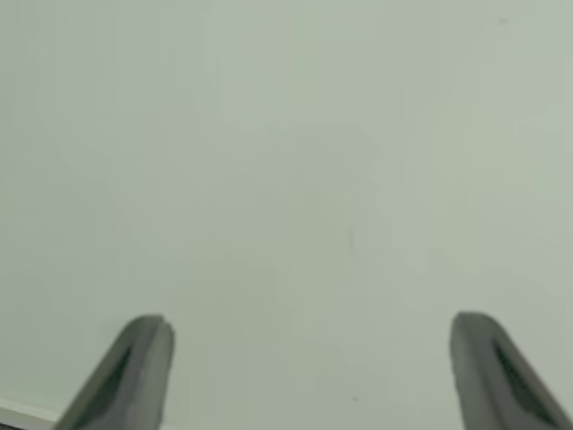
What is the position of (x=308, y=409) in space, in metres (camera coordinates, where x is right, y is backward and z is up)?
(0.025, -0.768, -0.221)

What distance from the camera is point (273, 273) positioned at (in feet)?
2.33

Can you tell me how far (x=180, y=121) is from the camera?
658mm

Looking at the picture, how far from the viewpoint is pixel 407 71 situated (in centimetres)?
64.4

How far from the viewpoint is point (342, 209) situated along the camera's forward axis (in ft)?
2.26

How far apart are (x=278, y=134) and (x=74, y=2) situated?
0.700 ft

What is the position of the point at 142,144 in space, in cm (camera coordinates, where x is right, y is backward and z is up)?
(-13.6, -66.6, 6.6)

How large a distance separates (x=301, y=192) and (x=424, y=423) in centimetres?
31.3

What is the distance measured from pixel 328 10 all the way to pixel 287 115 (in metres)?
0.10

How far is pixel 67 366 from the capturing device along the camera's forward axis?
74.6 centimetres

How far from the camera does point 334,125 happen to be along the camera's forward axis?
661mm

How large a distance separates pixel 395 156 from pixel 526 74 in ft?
0.46

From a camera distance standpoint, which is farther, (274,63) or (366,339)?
(366,339)

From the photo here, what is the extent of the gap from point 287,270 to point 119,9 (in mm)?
292

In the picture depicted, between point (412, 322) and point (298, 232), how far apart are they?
0.527 feet

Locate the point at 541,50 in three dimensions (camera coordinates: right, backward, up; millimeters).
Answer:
(231, -638, 148)

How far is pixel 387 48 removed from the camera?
638 millimetres

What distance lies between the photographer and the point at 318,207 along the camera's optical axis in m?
0.69

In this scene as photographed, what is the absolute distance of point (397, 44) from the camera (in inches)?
25.05

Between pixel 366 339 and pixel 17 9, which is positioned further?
pixel 366 339
